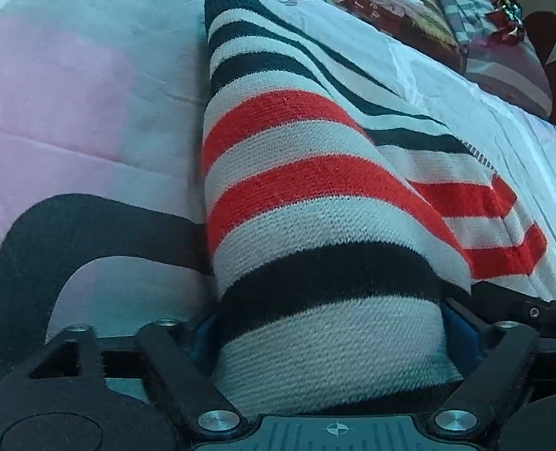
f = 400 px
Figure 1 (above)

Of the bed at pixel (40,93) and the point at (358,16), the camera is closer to the bed at pixel (40,93).
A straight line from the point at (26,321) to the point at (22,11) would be 6 in long.
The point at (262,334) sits 4 in from the camera.
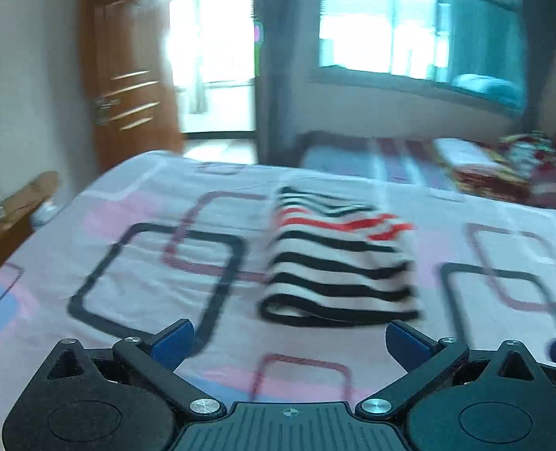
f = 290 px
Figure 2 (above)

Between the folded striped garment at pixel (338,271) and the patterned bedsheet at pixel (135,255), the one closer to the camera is the folded striped garment.
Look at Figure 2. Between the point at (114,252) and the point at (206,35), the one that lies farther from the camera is the point at (206,35).
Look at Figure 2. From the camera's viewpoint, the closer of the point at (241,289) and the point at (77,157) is the point at (241,289).
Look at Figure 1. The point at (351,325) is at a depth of 4 in.
